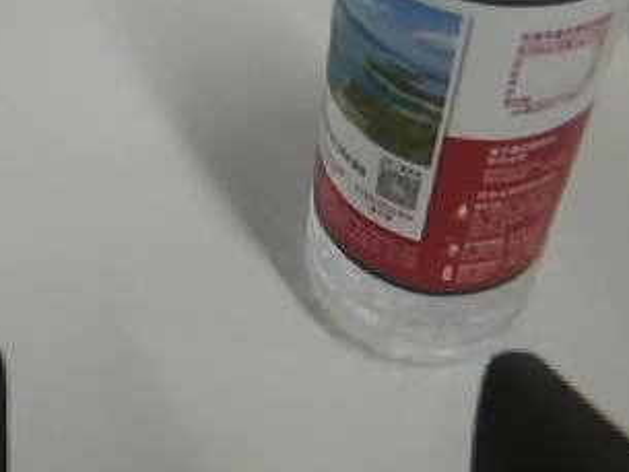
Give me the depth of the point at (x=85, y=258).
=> 289 millimeters
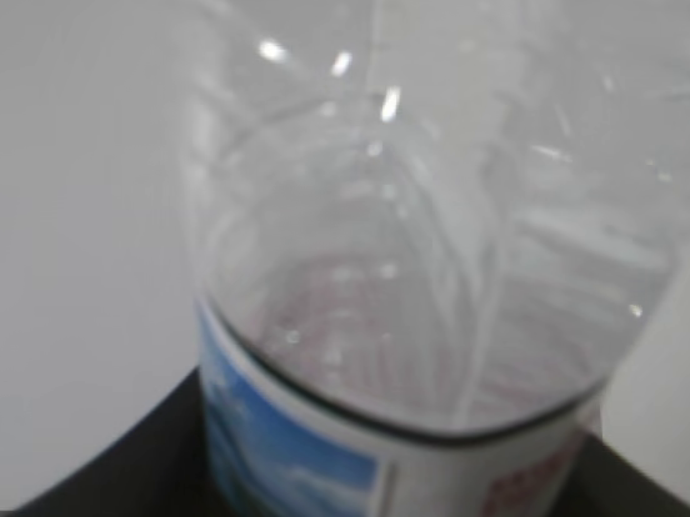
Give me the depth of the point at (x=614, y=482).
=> 80 millimeters
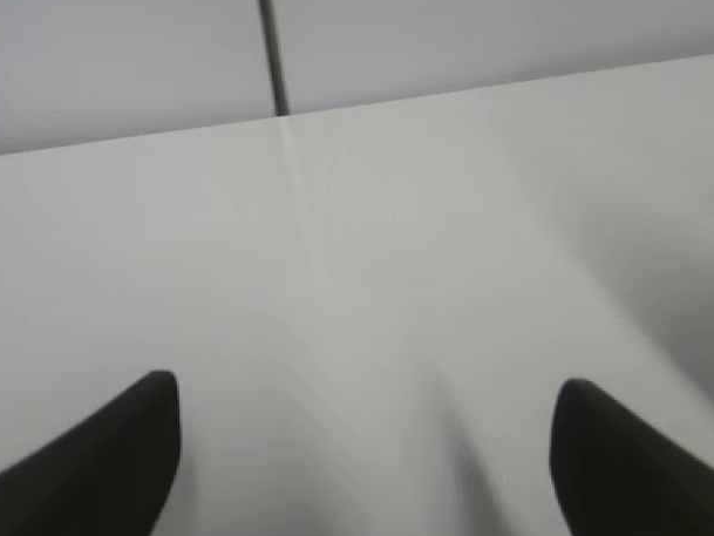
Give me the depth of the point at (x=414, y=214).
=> 280 millimeters
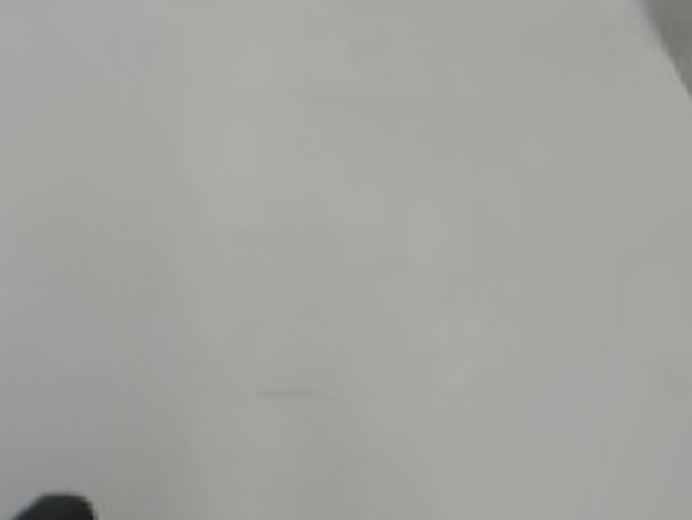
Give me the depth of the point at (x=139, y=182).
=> 458 millimeters
